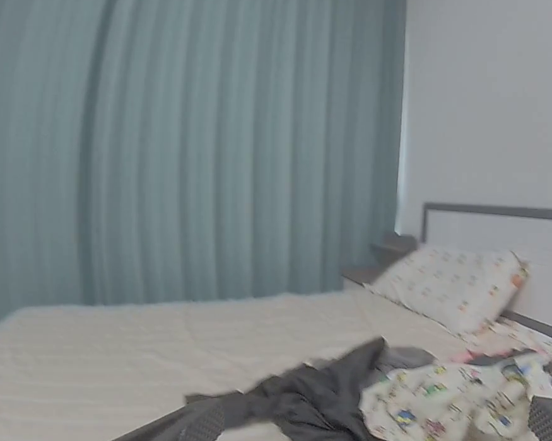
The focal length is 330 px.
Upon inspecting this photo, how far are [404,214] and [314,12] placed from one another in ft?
4.42

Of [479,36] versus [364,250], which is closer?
[479,36]

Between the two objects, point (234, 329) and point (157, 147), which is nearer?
point (234, 329)

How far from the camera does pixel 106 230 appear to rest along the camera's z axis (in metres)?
1.62

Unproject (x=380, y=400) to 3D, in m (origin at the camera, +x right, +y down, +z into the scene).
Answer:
(0.185, 0.347, 0.549)

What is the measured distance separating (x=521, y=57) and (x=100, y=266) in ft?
7.00

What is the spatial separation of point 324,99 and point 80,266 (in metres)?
1.56

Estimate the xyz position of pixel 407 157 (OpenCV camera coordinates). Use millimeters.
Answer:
(784, -398, 1875)

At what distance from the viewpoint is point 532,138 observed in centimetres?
97.1

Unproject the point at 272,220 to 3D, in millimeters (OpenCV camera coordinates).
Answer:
(-22, 1, 1801)

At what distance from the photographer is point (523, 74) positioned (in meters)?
0.99

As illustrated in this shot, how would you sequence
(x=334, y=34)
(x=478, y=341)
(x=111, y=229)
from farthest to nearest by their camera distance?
1. (x=334, y=34)
2. (x=111, y=229)
3. (x=478, y=341)

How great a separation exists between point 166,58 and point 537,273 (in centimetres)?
196.4

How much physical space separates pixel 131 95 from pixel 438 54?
1629 millimetres

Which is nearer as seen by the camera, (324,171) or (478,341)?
(478,341)

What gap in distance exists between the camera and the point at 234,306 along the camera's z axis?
141.4cm

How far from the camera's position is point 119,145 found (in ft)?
5.31

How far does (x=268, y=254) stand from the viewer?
1.80 m

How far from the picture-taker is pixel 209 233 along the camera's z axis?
5.633 ft

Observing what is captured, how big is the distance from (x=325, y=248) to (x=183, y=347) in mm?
1115

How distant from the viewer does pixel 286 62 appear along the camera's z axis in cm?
175.5

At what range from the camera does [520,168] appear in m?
1.03

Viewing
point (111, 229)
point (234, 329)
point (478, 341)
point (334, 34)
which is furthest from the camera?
point (334, 34)
